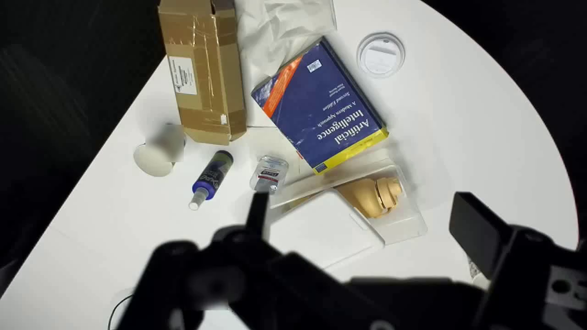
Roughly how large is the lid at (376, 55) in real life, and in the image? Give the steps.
True size ≈ 9.0 cm
Edges: (357, 55), (404, 55)
Size in the image = 404 - 357 = 47 px
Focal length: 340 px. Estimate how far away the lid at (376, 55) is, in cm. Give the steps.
Depth = focal length × true size / size in the image = 340 × 9.0 / 47 = 65.1 cm
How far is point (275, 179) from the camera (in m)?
0.764
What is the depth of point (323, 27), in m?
0.646
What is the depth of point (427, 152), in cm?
76.5
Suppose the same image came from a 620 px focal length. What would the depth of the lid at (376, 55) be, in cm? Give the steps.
Depth = focal length × true size / size in the image = 620 × 9.0 / 47 = 118.7 cm
